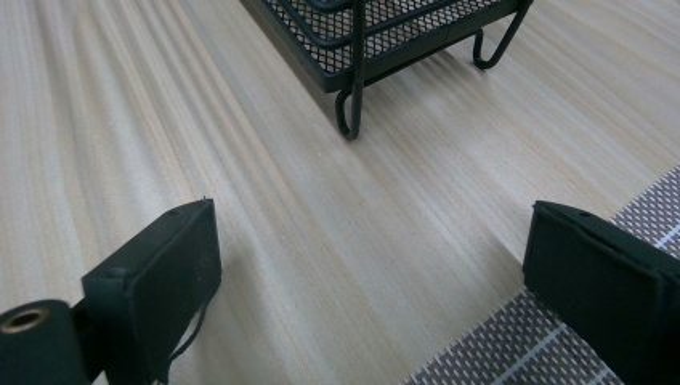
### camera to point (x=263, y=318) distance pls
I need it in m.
0.094

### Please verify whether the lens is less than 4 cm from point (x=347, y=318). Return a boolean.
false

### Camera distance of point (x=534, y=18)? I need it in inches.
5.9

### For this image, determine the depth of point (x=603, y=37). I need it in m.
0.145

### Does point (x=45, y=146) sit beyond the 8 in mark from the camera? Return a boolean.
false

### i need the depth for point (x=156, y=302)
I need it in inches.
2.4

